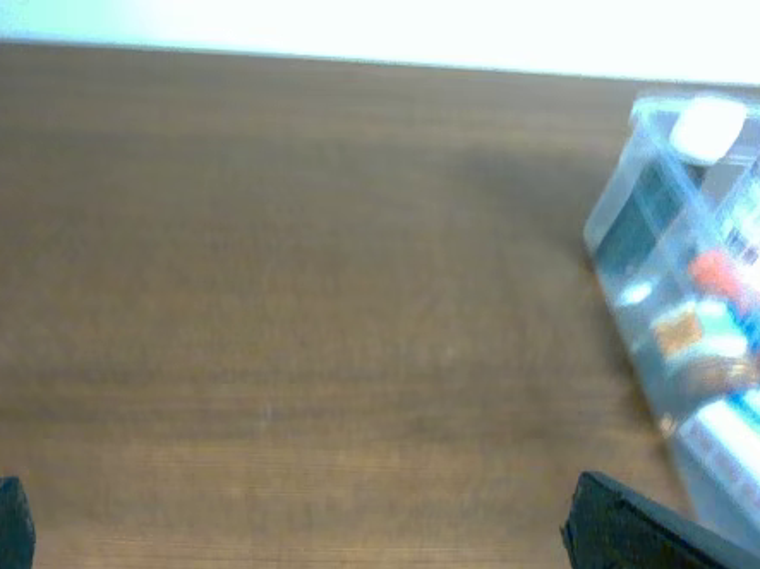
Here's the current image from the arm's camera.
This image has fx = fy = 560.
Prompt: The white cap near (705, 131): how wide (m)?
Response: I'd say 0.032 m.

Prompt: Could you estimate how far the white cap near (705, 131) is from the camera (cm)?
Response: It's roughly 31.0 cm from the lens.

